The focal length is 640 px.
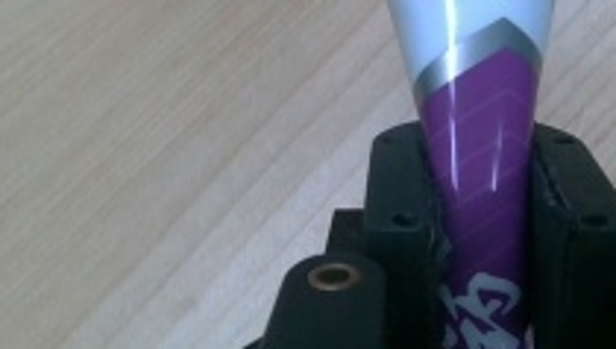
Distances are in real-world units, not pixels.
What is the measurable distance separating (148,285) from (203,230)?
0.024 meters

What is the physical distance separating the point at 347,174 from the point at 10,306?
0.112 m

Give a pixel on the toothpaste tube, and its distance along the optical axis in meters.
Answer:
[485,10], 0.081 meters

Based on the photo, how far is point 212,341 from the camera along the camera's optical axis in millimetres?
195

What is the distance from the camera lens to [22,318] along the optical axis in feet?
0.697

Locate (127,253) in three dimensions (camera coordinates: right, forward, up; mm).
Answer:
(-53, 205, -24)

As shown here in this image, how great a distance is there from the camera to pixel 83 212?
0.211m

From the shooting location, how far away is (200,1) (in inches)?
8.16

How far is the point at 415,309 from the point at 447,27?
0.120 ft

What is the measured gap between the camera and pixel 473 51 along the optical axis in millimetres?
82

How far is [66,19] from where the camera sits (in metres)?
0.219

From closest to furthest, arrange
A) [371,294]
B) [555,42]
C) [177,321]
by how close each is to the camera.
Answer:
[371,294], [555,42], [177,321]

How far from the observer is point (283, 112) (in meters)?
0.197

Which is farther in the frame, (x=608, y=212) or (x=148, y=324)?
(x=148, y=324)

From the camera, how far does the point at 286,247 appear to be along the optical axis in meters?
0.192

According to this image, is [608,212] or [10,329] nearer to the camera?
[608,212]

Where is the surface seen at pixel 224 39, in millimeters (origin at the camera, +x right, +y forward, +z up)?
(-25, 204, 42)

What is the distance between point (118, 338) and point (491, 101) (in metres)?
0.156
